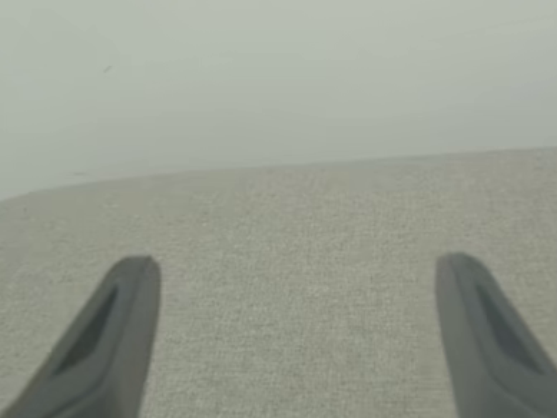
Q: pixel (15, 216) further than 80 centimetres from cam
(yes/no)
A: No
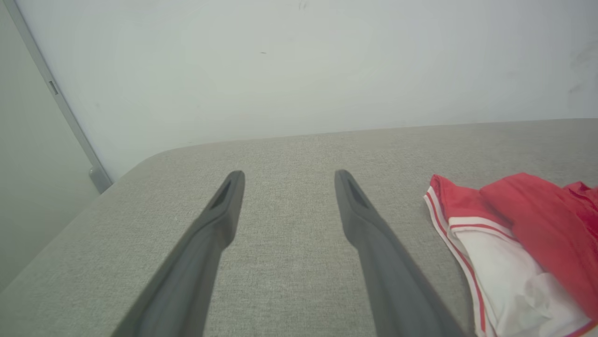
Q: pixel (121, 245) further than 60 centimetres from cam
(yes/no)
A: No
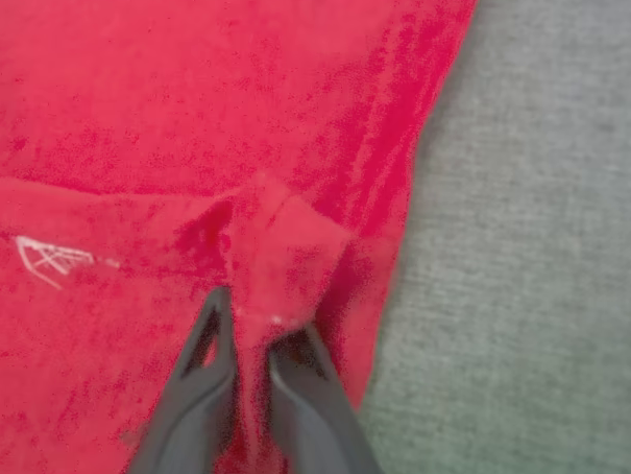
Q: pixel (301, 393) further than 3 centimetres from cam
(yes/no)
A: Yes
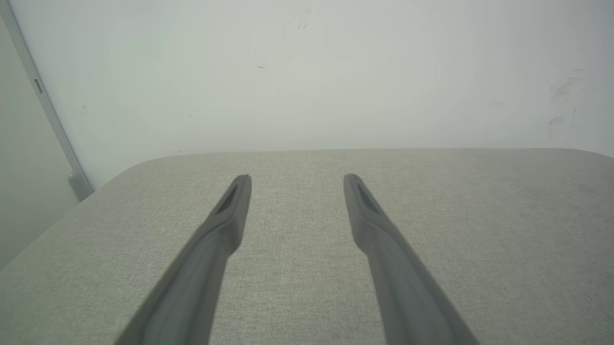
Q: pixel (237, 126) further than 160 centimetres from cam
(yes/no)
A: No
